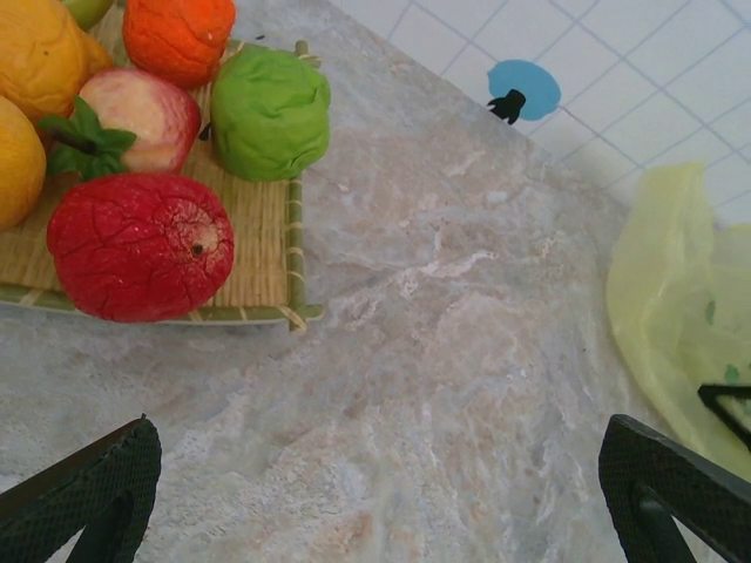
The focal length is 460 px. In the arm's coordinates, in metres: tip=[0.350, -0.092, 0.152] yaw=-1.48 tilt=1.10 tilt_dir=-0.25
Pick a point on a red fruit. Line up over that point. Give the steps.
Red fruit: at (142, 245)
Going straight down, the gripper lands at: (204, 496)
Gap right in the picture: about -0.052 m
Gap up in the picture: about 0.076 m
Picture right, in the arm's axes = (cos(yaw), sin(yaw)) = (cos(-1.48), sin(-1.48)) = (0.091, -0.996)
Picture up, in the arm's axes = (-sin(yaw), cos(yaw)) = (0.996, 0.091)
Move = gap right * picture right + gap up * picture up = -0.052 * (0.091, -0.996) + 0.076 * (0.996, 0.091) = (0.071, 0.059) m
Target = tip + move = (0.350, -0.092) + (0.071, 0.059) = (0.421, -0.033) m
Length of the move = sqrt(0.071^2 + 0.059^2) = 0.092 m
Lined up before moving (within 0.02 m)? 0.092 >= 0.02, so no
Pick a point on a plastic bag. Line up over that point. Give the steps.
Plastic bag: at (678, 278)
Going straight down, the gripper lands at: (204, 496)
Gap right in the picture: about 0.372 m
Gap up in the picture: about 0.188 m
Picture right, in the arm's axes = (cos(yaw), sin(yaw)) = (cos(-1.48), sin(-1.48)) = (0.091, -0.996)
Picture up, in the arm's axes = (-sin(yaw), cos(yaw)) = (0.996, 0.091)
Move = gap right * picture right + gap up * picture up = 0.372 * (0.091, -0.996) + 0.188 * (0.996, 0.091) = (0.221, -0.353) m
Target = tip + move = (0.350, -0.092) + (0.221, -0.353) = (0.571, -0.445) m
Length of the move = sqrt(0.221^2 + (-0.353)^2) = 0.416 m
Lined up before moving (within 0.02 m)? 0.416 >= 0.02, so no
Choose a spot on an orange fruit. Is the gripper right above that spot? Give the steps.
Orange fruit: at (176, 40)
Going straight down, the gripper lands at: (204, 496)
Gap right in the picture: about -0.065 m
Gap up in the picture: about 0.213 m
Picture right, in the arm's axes = (cos(yaw), sin(yaw)) = (cos(-1.48), sin(-1.48)) = (0.091, -0.996)
Picture up, in the arm's axes = (-sin(yaw), cos(yaw)) = (0.996, 0.091)
Move = gap right * picture right + gap up * picture up = -0.065 * (0.091, -0.996) + 0.213 * (0.996, 0.091) = (0.206, 0.084) m
Target = tip + move = (0.350, -0.092) + (0.206, 0.084) = (0.556, -0.008) m
Length of the move = sqrt(0.206^2 + 0.084^2) = 0.222 m
Lined up (within 0.02 m)? 0.222 >= 0.02, so no
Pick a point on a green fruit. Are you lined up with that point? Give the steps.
Green fruit: at (270, 99)
Going straight down, the gripper lands at: (204, 496)
Gap right in the picture: about -0.016 m (measured parallel to the ground, though from here the point appears right of the landing spot)
Gap up in the picture: about 0.176 m
Picture right, in the arm's axes = (cos(yaw), sin(yaw)) = (cos(-1.48), sin(-1.48)) = (0.091, -0.996)
Picture up, in the arm's axes = (-sin(yaw), cos(yaw)) = (0.996, 0.091)
Move = gap right * picture right + gap up * picture up = -0.016 * (0.091, -0.996) + 0.176 * (0.996, 0.091) = (0.174, 0.032) m
Target = tip + move = (0.350, -0.092) + (0.174, 0.032) = (0.524, -0.060) m
Length of the move = sqrt(0.174^2 + 0.032^2) = 0.177 m
Lined up (within 0.02 m)? 0.177 >= 0.02, so no
